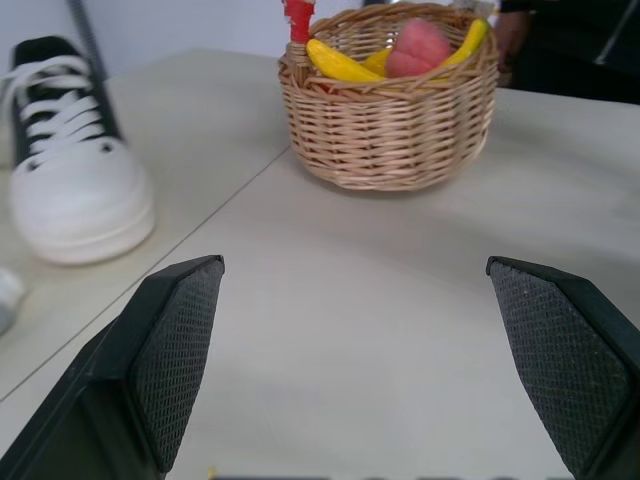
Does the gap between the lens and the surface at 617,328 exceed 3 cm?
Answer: Yep.
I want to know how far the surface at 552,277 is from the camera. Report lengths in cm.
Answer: 7.7 cm.
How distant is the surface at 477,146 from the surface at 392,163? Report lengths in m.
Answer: 0.091 m.
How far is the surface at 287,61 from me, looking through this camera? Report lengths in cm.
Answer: 33.5 cm.
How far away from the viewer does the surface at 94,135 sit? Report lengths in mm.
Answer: 311 mm.
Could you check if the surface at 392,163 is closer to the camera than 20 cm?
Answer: Nope.
